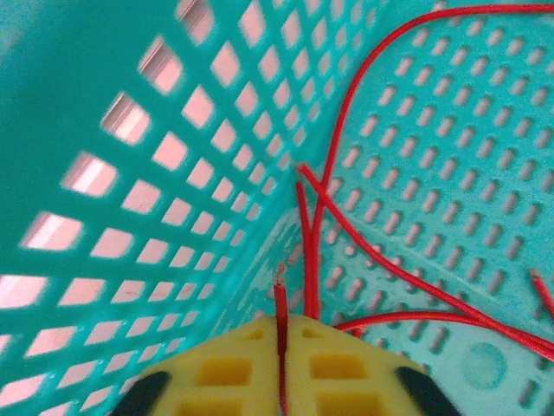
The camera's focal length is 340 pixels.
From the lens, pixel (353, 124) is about 0.139 meters away.
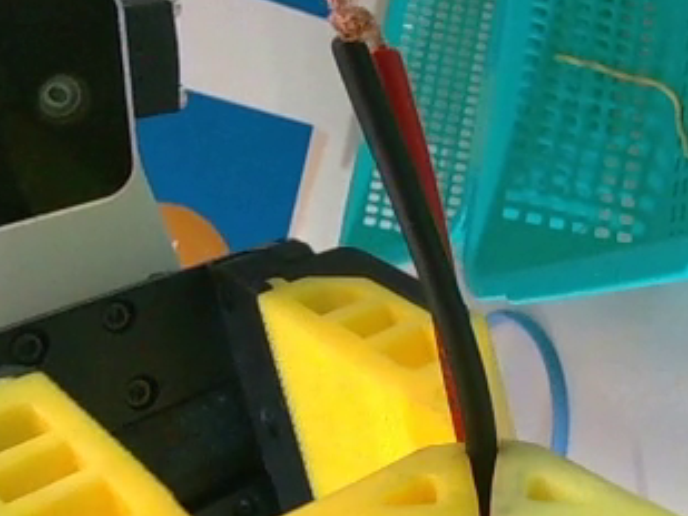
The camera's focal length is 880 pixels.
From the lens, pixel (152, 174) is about 0.817 meters away.
